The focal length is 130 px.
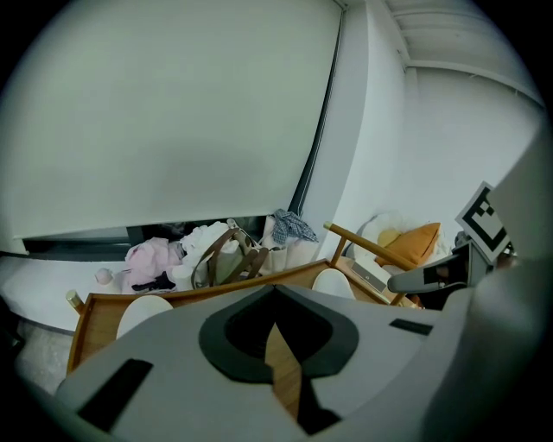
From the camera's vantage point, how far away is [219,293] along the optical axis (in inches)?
9.15

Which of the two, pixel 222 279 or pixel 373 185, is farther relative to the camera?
pixel 373 185

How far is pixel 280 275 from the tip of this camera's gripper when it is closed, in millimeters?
222

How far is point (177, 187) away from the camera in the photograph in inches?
17.19

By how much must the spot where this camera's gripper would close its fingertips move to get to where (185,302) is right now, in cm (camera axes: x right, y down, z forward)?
(-16.8, 9.5, 8.2)

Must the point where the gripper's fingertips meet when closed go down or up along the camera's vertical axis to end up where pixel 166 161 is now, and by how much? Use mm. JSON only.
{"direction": "up", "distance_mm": 274}

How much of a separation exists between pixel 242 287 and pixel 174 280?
0.327 m

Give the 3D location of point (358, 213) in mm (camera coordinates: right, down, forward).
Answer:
(607, -63, 823)

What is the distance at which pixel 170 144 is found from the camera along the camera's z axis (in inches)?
13.80

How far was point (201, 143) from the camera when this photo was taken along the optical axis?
412 mm

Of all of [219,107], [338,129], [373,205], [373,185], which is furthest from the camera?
[373,205]

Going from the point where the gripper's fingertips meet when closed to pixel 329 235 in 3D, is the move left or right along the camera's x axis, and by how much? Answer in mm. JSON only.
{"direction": "right", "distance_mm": 314}

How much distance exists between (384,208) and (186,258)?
1.660 meters

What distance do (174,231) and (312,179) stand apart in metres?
0.884

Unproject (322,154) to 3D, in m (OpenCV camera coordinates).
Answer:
(0.288, -0.388, 0.668)

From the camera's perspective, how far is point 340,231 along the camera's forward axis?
380mm

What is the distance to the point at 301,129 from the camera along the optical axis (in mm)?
607

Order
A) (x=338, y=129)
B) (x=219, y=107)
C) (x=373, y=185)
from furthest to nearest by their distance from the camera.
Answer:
(x=373, y=185), (x=338, y=129), (x=219, y=107)

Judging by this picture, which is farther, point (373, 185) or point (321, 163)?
point (373, 185)

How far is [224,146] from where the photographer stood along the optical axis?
18.28 inches

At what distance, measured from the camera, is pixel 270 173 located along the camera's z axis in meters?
0.649

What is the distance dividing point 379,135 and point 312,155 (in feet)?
1.518

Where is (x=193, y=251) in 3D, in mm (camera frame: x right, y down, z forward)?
(-314, 117, 471)

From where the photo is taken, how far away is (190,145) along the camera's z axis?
0.393m

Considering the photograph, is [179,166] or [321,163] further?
[321,163]

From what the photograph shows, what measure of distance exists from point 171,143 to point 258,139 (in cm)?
35.6

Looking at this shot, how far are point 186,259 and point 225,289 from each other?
32.4cm
